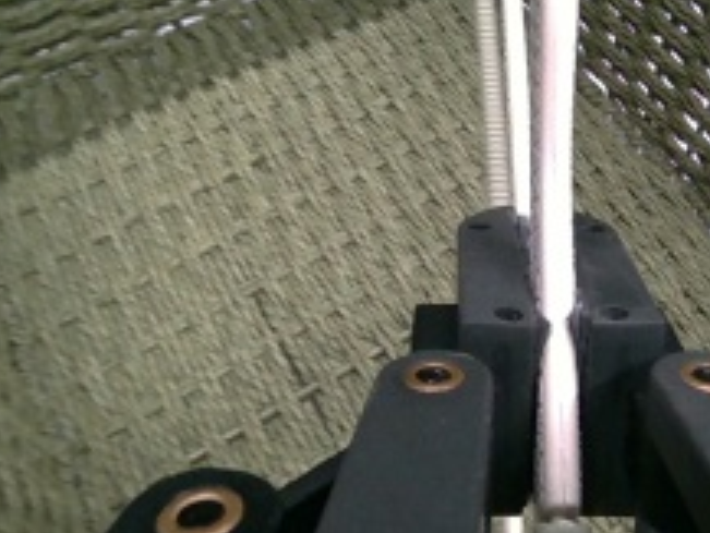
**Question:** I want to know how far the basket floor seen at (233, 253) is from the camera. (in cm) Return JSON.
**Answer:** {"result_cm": 28.3}

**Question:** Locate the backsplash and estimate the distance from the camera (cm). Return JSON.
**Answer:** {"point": null, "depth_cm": null}

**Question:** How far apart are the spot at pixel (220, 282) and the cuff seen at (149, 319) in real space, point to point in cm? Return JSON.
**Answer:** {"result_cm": null}

